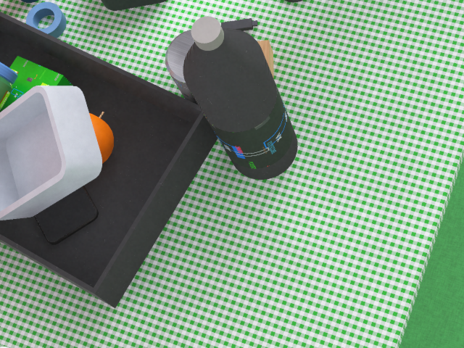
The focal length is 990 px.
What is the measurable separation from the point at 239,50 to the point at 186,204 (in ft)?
0.993

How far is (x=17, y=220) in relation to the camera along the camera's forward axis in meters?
1.294

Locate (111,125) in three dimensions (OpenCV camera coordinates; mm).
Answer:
(-160, -64, 1314)

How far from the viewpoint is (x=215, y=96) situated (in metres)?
1.027

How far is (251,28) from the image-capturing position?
1.318m

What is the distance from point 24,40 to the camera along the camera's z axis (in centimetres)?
138.1

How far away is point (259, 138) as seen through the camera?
113.0cm

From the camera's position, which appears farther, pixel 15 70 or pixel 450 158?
pixel 15 70

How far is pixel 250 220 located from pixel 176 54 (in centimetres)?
22.2

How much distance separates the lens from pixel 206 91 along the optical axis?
102.7 centimetres

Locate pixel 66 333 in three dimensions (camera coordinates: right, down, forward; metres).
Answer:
(-0.205, 0.198, 1.228)

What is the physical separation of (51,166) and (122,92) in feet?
0.574

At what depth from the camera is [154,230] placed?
1227mm

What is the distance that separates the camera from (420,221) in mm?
1182

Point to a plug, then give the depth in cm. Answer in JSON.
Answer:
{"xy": [240, 24], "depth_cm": 132.0}

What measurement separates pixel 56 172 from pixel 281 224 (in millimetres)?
280

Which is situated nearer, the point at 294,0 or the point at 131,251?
the point at 131,251

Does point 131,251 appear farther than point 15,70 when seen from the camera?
No
